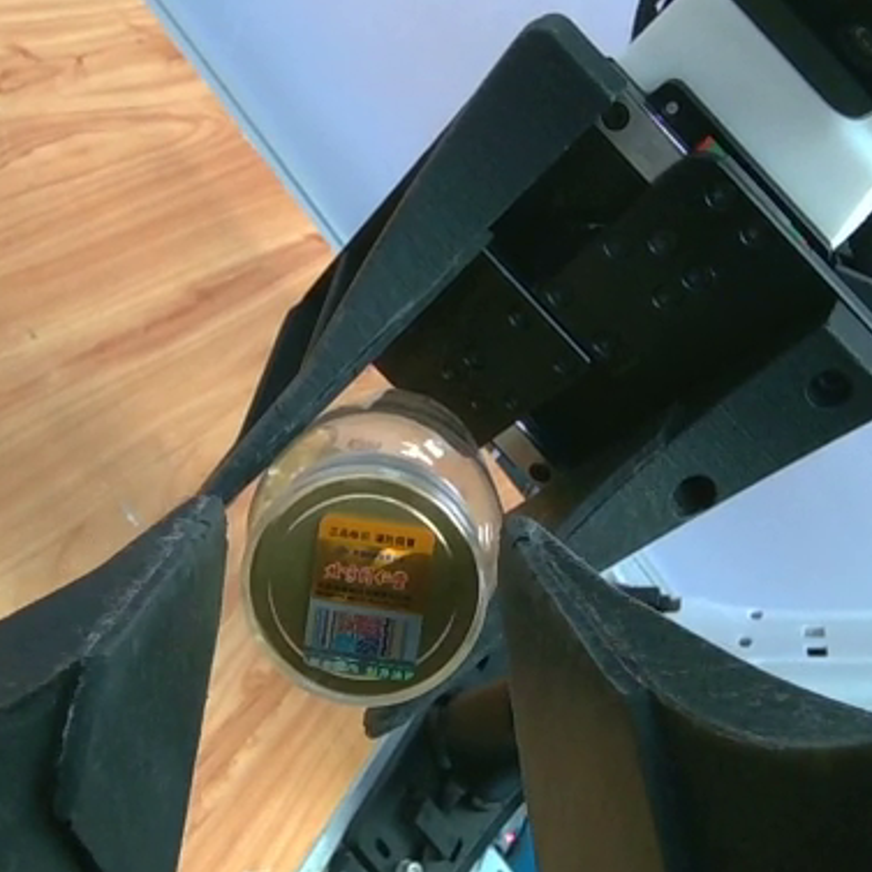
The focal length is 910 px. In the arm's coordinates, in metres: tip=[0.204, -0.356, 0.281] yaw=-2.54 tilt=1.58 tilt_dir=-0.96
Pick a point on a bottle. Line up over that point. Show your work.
Bottle: at (378, 514)
Going straight down, the gripper lands at: (359, 532)
Gap right in the image ≈ -0.003 m
Gap up in the image ≈ -0.002 m
Image right, in the arm's axes = (cos(yaw), sin(yaw)) = (cos(-2.54), sin(-2.54)) = (-0.824, -0.566)
Image up, in the arm's axes = (-sin(yaw), cos(yaw)) = (0.566, -0.824)
Move = gap right * image right + gap up * image up = -0.003 * (-0.824, -0.566) + (-0.002) * (0.566, -0.824) = (0.001, 0.003) m
Goal = tip + move = (0.204, -0.356) + (0.001, 0.003) = (0.205, -0.353) m
Distance to move = sqrt(0.001^2 + 0.003^2) = 0.003 m
Lined up before the move (within 0.02 m)? 0.003 < 0.02, so yes
